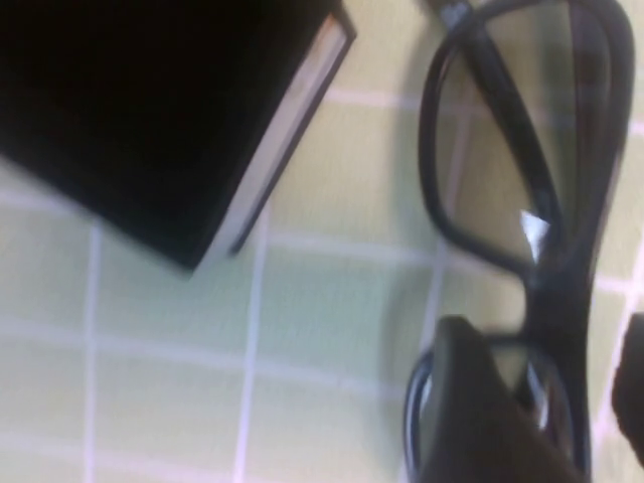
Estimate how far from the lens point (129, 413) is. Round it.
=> 8 in
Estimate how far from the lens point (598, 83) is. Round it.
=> 6 in
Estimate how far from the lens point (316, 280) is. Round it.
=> 7 in
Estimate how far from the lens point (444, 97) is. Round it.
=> 6 in
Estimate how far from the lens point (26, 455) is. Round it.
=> 8 in
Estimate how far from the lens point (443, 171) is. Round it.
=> 6 in
